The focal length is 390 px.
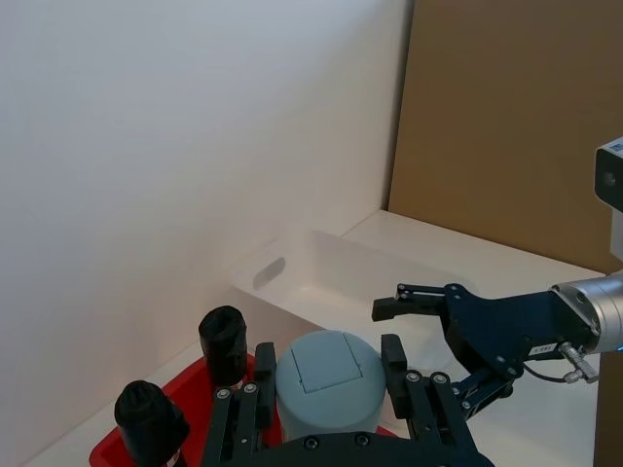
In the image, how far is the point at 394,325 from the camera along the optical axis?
0.605 metres

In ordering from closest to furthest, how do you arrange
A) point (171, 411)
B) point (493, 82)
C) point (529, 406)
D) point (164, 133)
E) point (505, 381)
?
point (505, 381) → point (171, 411) → point (164, 133) → point (529, 406) → point (493, 82)

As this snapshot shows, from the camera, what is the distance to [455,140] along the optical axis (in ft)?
2.701

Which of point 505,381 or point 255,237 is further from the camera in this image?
point 255,237

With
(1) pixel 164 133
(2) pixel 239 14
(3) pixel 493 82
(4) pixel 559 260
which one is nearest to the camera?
(1) pixel 164 133

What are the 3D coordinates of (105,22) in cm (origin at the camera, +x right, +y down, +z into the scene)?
(-19.0, -18.8, 34.8)

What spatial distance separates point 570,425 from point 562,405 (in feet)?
0.099

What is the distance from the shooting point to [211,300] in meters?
0.576

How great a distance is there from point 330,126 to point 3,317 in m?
0.541

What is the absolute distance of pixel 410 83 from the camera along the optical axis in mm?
835

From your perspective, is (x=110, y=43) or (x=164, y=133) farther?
(x=164, y=133)

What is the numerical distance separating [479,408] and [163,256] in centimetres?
38.4

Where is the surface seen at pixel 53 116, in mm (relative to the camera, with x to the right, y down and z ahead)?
(-229, -98, 334)

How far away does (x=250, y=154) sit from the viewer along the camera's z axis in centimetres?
55.2

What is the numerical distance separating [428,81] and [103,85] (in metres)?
0.656

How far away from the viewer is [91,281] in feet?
1.343

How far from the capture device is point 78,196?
0.372m

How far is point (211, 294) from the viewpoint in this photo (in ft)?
1.876

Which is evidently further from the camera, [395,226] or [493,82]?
[395,226]

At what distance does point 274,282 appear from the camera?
2.034ft

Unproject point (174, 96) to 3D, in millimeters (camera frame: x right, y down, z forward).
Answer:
(-155, -146, 427)

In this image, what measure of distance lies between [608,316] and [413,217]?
2.193ft
